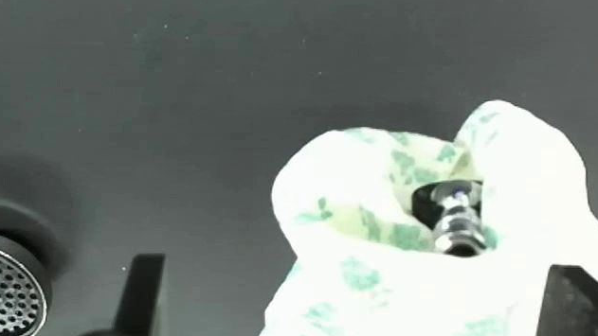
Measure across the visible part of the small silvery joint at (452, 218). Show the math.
Real size: about 2.1 cm
Edges: (419, 221), (481, 216)
Size in the image = sqrt((481 - 419)^2 + (221 - 216)^2) = 62 px
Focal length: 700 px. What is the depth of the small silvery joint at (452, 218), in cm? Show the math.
Distance from the camera = focal length * real size / size in the image = 700 * 2.1 / 62 = 23.7 cm
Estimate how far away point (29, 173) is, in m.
0.472
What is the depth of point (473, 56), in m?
0.401
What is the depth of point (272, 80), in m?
0.421
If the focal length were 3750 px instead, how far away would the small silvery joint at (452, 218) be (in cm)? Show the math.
Distance from the camera = focal length * real size / size in the image = 3750 * 2.1 / 62 = 127.0 cm
